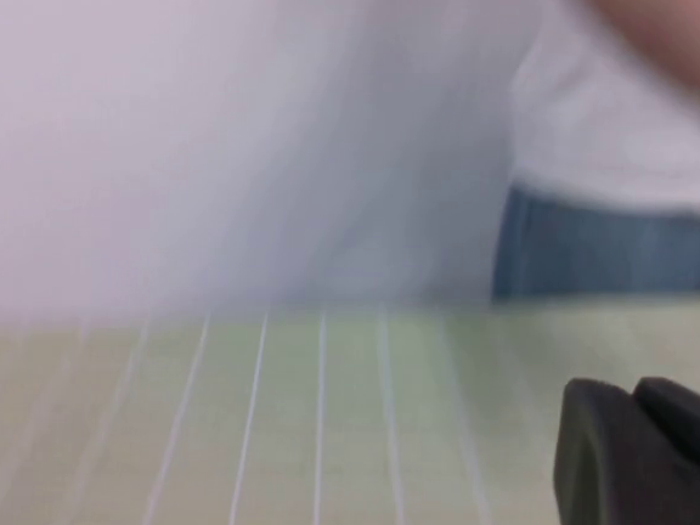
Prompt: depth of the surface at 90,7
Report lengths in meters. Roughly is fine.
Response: 0.51 meters

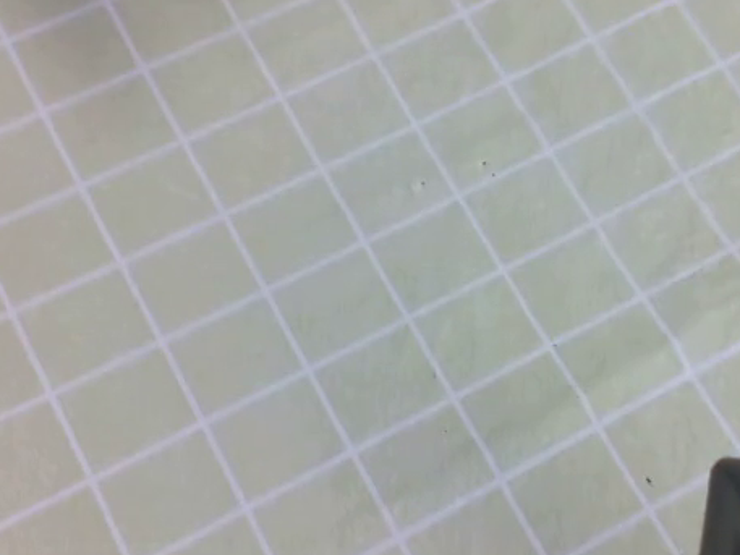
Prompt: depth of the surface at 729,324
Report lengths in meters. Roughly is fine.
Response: 0.37 meters

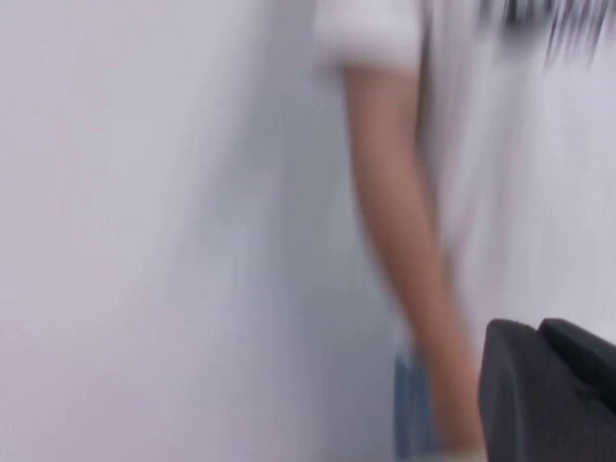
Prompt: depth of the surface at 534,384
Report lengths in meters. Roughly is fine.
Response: 0.08 meters

